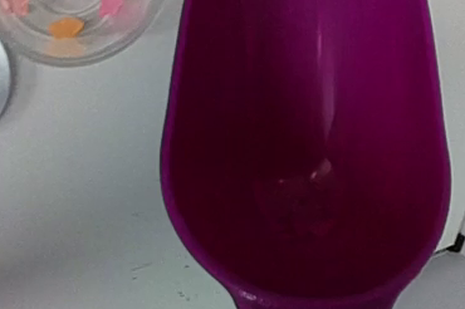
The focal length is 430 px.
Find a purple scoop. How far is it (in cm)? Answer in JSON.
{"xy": [307, 170], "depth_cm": 11.0}
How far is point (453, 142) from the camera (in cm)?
50.4
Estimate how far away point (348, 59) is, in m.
0.108
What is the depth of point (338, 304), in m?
0.065
